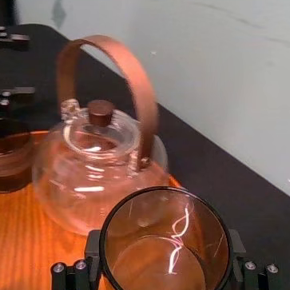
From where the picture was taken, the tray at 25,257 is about 30.2 cm away.
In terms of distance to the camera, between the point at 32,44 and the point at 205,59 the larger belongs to the point at 32,44.
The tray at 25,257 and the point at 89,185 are 9.5 cm apart.
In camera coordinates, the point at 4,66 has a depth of 61.8 cm.
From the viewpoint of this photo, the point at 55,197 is 30.8 cm away.
